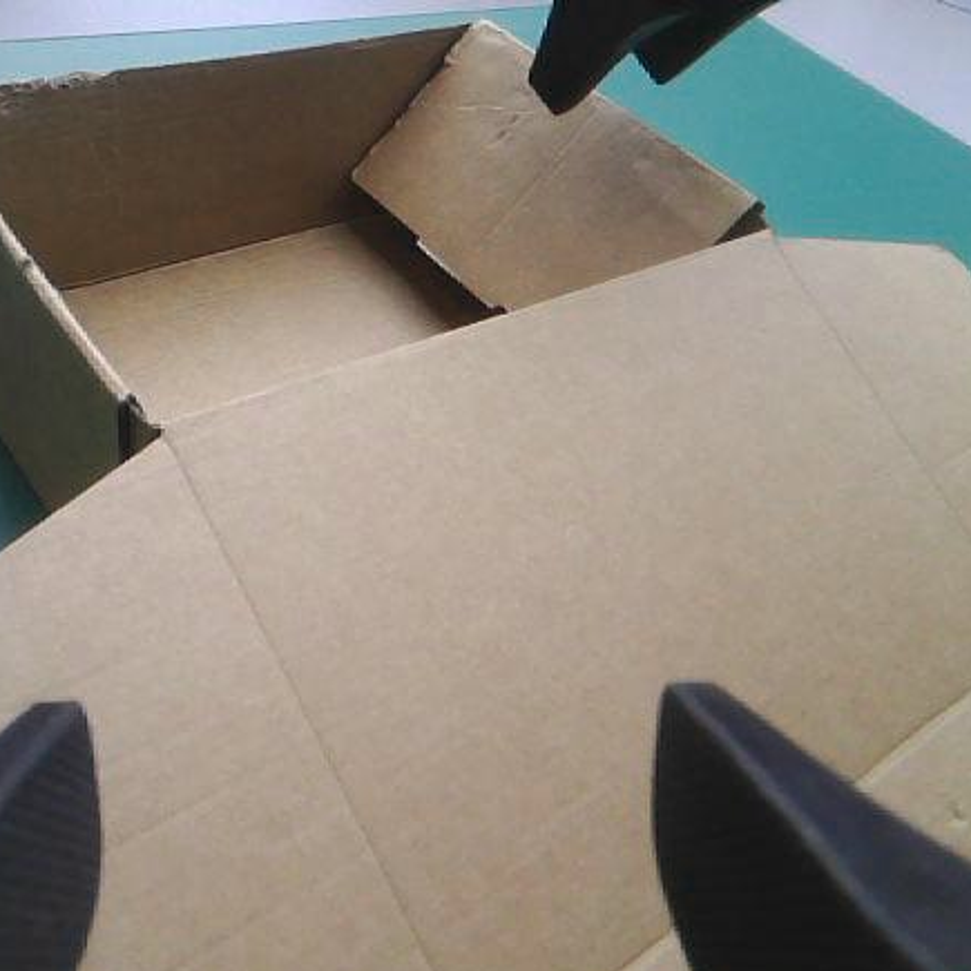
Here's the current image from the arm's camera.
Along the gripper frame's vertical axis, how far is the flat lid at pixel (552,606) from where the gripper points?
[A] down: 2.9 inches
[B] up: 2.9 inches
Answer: [A]
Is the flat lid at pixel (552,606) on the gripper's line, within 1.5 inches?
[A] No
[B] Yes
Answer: [A]
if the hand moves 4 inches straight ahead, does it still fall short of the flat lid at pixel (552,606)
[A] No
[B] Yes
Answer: [B]
